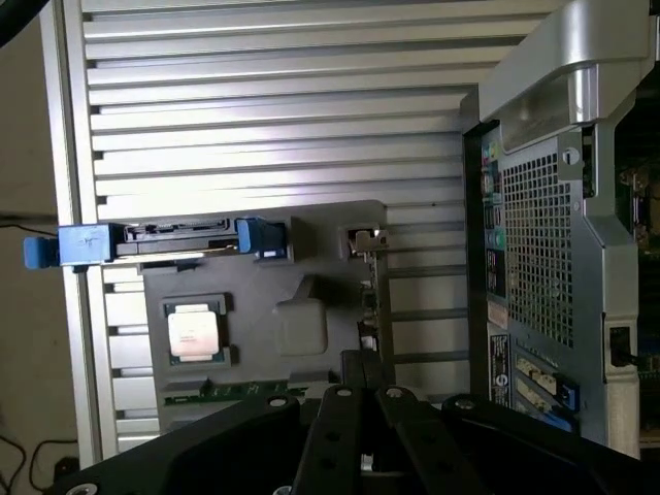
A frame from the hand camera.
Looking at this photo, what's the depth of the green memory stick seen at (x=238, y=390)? 348 mm
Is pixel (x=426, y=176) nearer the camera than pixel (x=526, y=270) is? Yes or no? no
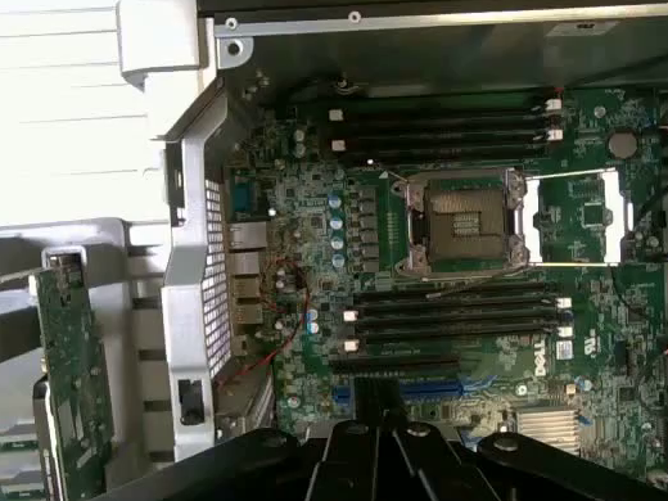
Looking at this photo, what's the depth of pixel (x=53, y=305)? 303 mm
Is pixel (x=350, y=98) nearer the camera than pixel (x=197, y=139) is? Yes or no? no
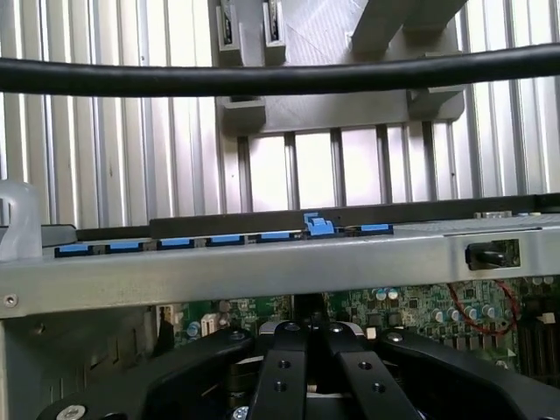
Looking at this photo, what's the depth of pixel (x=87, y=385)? 168 mm
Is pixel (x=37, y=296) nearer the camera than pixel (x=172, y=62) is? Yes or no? yes
